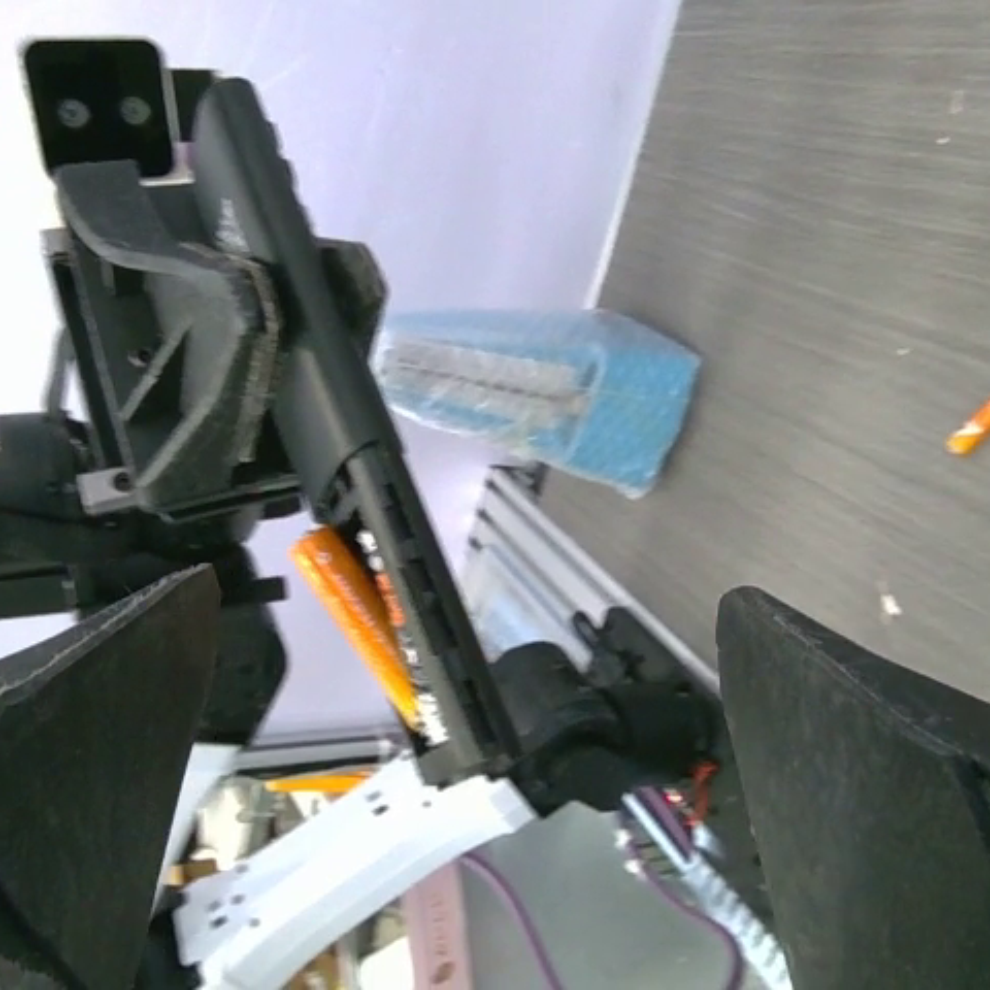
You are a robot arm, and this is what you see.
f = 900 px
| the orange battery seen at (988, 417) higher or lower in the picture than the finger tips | Higher |
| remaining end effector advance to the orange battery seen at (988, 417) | 198mm |
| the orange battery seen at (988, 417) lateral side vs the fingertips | Right |
